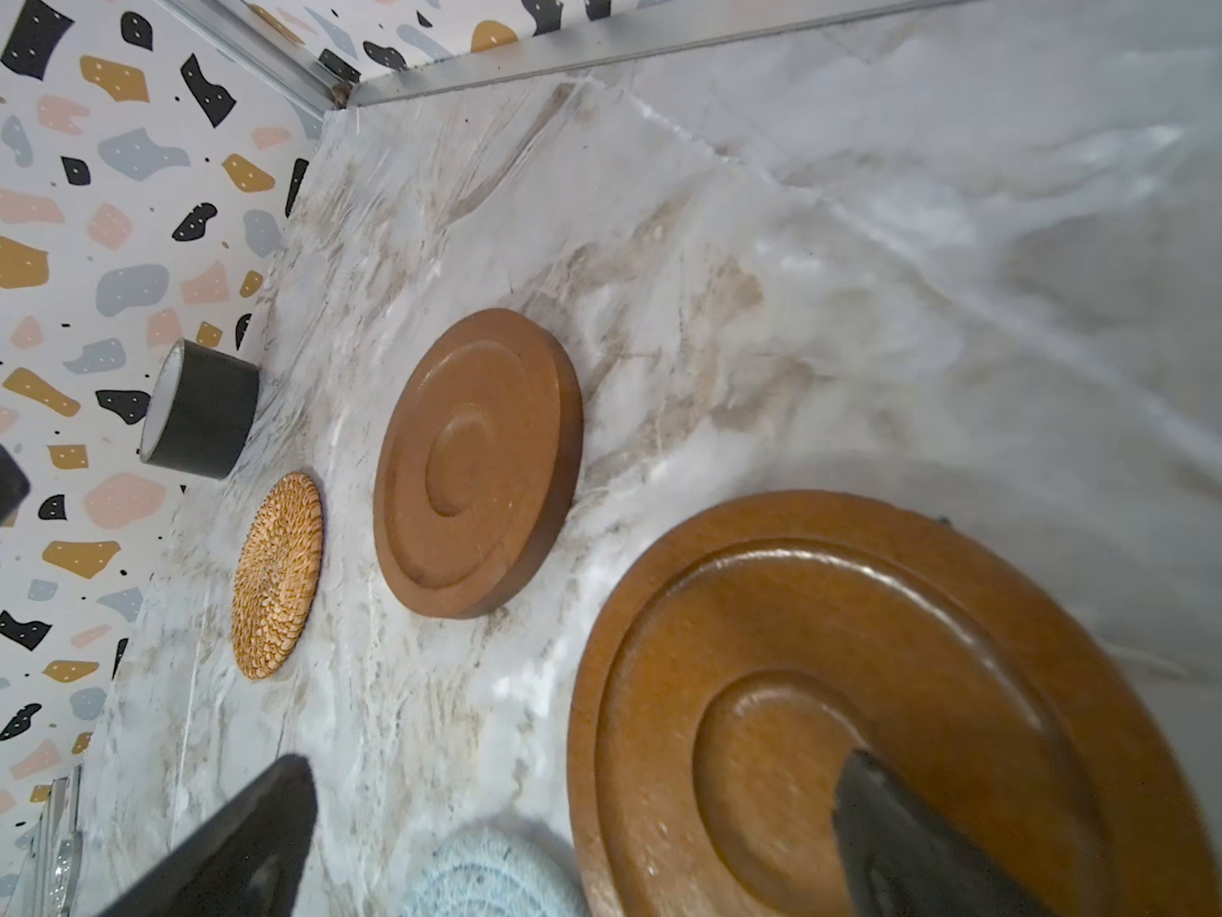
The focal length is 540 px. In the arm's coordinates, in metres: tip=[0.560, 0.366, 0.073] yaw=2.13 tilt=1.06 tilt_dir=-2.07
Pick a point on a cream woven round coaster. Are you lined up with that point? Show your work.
Cream woven round coaster: at (275, 573)
Spot straight below the gripper: (675, 767)
Gap right in the picture ~ -0.247 m
Gap up in the picture ~ 0.080 m
Picture right, in the arm's axes = (cos(yaw), sin(yaw)) = (cos(2.13), sin(2.13)) = (-0.531, 0.848)
Picture up, in the arm's axes = (-sin(yaw), cos(yaw)) = (-0.848, -0.531)
Move = gap right * picture right + gap up * picture up = -0.247 * (-0.531, 0.848) + 0.080 * (-0.848, -0.531) = (0.063, -0.252) m
Goal = tip + move = (0.560, 0.366) + (0.063, -0.252) = (0.623, 0.114) m
Length of the move = sqrt(0.063**2 + (-0.252)**2) = 0.260 m
Lined up (within 0.02 m)? 0.260 >= 0.02, so no
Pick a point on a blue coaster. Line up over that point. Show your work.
Blue coaster: at (493, 903)
Spot straight below the gripper: (675, 767)
Gap right in the picture ~ -0.063 m
Gap up in the picture ~ -0.034 m
Picture right, in the arm's axes = (cos(yaw), sin(yaw)) = (cos(2.13), sin(2.13)) = (-0.531, 0.848)
Picture up, in the arm's axes = (-sin(yaw), cos(yaw)) = (-0.848, -0.531)
Move = gap right * picture right + gap up * picture up = -0.063 * (-0.531, 0.848) + (-0.034) * (-0.848, -0.531) = (0.062, -0.035) m
Goal = tip + move = (0.560, 0.366) + (0.062, -0.035) = (0.622, 0.331) m
Length of the move = sqrt(0.062**2 + (-0.035)**2) = 0.071 m
Lined up already (within 0.02 m)? 0.071 >= 0.02, so no
